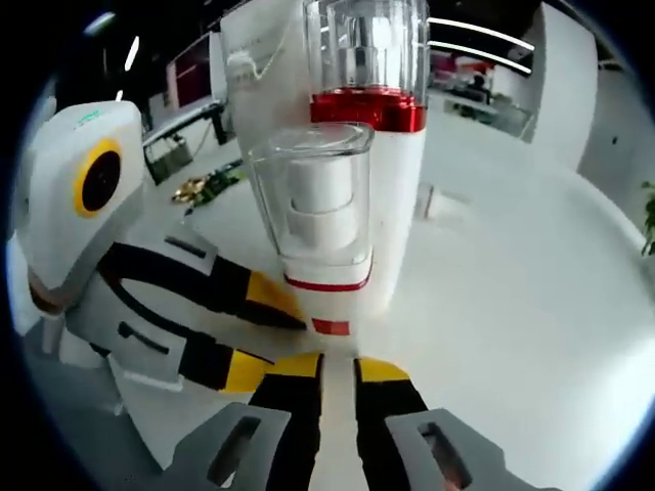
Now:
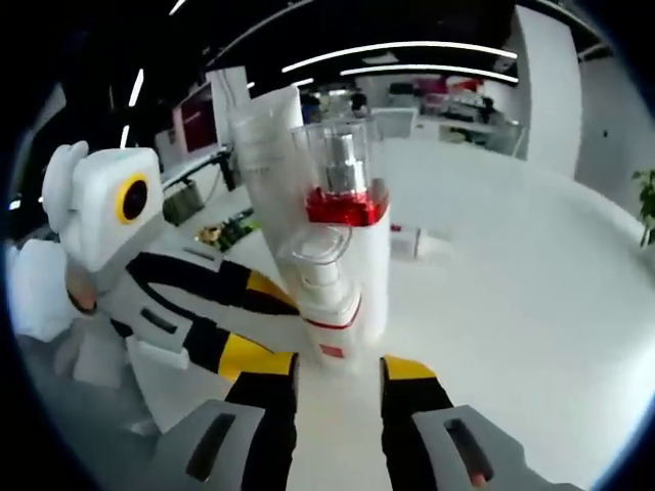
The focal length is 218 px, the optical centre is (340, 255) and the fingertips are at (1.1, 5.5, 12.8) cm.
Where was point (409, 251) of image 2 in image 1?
[421, 207]
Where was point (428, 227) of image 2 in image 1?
[441, 187]
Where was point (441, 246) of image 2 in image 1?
[454, 208]
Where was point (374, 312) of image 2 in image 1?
[387, 272]
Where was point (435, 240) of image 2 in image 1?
[448, 201]
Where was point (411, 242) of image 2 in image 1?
[424, 198]
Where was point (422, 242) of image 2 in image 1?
[434, 201]
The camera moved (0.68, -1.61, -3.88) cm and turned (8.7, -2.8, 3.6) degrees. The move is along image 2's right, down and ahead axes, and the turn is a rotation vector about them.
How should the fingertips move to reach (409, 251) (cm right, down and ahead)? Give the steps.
In image 1: (421, 207)
Lens distortion: too large to triangulate
Depth by eye ≈ 24.7 cm
Right of the camera ≈ 8.1 cm
Down from the camera ≈ -0.6 cm
Offset = (right, down, depth) − fingertips = (8.1, -0.6, 24.7) − (1.1, 5.5, 12.8) = (7.0, -6.1, 11.9) cm
Would the fingertips close on that exact spot? no
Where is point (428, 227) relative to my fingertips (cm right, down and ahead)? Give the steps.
In image 1: (441, 187)
Lens distortion: too large to triangulate
Depth by eye ≈ 29.4 cm
Right of the camera ≈ 12.6 cm
Down from the camera ≈ -4.1 cm
Offset = (right, down, depth) − fingertips = (12.6, -4.1, 29.4) − (1.1, 5.5, 12.8) = (11.5, -9.6, 16.6) cm
Would the fingertips close on that exact spot? no
